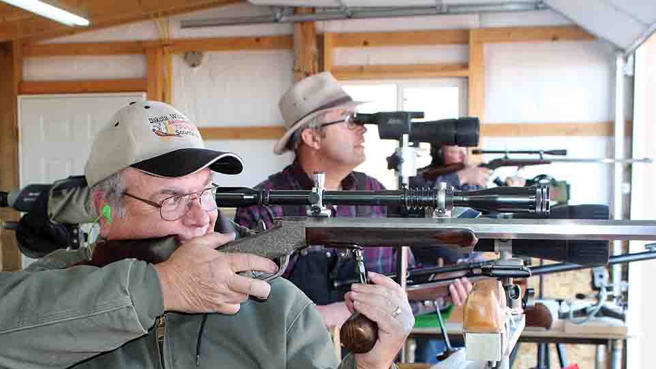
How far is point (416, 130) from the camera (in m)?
2.504
